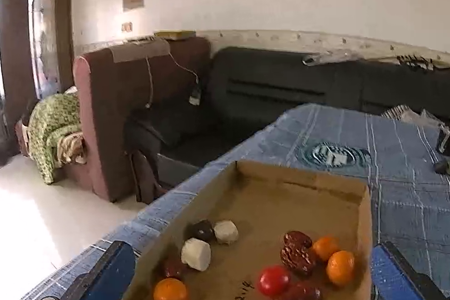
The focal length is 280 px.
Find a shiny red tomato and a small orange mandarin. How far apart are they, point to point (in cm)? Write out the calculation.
Shiny red tomato: pixel (273, 280), depth ≈ 23.9 cm
Small orange mandarin: pixel (170, 294), depth ≈ 22.0 cm
Offset across the image ≈ 9.1 cm
Depth offset = 23.9 − 22.0 = 1.9 cm
Total distance = √(offset across the image² + depth offset²) = √(9.1² + 1.9²) = 9.3 cm
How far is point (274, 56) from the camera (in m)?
1.604
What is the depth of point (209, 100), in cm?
174.5
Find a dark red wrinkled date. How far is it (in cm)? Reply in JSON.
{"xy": [173, 268], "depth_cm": 25.9}
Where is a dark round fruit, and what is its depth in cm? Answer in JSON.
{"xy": [201, 230], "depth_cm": 31.2}
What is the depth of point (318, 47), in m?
1.637
